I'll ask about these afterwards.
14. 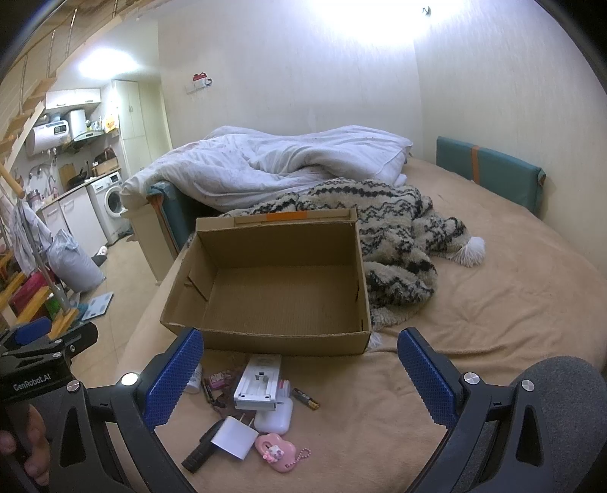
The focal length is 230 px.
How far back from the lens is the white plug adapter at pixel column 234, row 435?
19.9 centimetres

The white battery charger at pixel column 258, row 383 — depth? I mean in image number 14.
23.9 centimetres

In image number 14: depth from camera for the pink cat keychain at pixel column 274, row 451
18.1 centimetres

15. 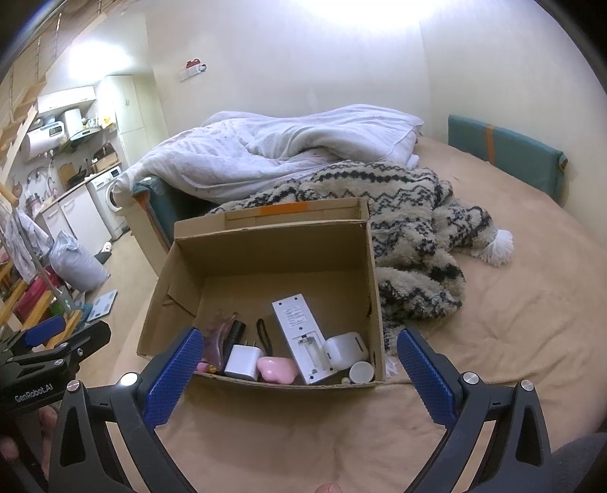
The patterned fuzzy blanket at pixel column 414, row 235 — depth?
31.8 centimetres

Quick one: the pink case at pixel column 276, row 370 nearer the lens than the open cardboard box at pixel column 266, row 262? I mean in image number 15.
Yes

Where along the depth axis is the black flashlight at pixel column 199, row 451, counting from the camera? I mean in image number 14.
19.0 centimetres

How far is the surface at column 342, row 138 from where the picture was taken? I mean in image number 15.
64.9 centimetres

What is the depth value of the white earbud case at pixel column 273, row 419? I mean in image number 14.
22.4 centimetres

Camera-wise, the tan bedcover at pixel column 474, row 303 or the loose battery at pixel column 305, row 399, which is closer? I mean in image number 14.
The loose battery

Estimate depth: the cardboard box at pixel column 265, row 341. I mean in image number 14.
27.1 centimetres

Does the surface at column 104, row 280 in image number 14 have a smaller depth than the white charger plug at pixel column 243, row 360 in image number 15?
No

